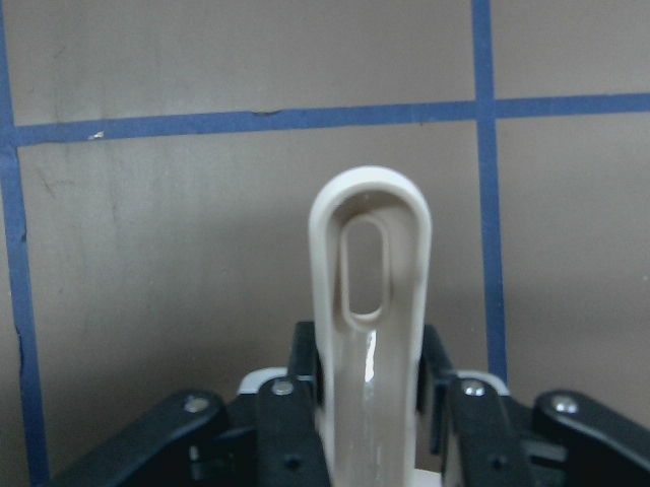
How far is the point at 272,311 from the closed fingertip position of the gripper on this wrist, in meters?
0.09

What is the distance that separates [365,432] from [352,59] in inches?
6.68

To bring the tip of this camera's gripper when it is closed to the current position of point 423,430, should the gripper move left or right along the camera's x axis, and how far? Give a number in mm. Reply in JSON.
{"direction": "right", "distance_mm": 33}

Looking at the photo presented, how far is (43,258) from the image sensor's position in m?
0.23

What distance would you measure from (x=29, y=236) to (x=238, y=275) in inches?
4.06

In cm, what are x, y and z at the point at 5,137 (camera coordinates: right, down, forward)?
(-15.9, -5.1, 22.9)

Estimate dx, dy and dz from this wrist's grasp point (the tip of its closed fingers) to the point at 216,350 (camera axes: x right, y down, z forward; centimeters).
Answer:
(-7.0, 1.6, 7.8)

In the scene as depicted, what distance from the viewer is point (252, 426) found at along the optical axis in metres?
0.10

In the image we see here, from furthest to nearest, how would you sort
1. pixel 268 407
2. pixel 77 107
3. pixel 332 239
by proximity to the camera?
pixel 77 107, pixel 332 239, pixel 268 407

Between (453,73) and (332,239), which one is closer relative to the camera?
(332,239)

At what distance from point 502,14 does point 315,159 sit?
0.12 meters

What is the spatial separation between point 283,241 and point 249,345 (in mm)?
55

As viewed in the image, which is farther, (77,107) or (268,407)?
(77,107)

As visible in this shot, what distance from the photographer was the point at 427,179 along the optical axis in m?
0.24

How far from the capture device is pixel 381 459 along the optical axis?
0.16m

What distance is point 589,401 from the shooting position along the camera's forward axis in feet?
0.34

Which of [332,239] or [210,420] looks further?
[332,239]

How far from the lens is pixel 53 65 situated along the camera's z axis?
22.8 centimetres

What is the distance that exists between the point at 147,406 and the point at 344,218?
0.541 ft

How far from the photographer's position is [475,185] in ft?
0.78

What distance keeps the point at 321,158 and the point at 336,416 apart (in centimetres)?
12.6

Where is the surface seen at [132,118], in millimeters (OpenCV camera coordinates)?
(-98, -60, 230)

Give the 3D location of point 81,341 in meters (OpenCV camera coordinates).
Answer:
(-0.125, 0.050, 0.235)

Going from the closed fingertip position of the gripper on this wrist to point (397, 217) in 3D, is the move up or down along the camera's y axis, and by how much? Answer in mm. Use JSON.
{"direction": "up", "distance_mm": 46}

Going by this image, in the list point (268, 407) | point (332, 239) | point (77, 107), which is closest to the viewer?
point (268, 407)

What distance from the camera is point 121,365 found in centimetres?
23.6

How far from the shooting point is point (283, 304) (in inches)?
9.33
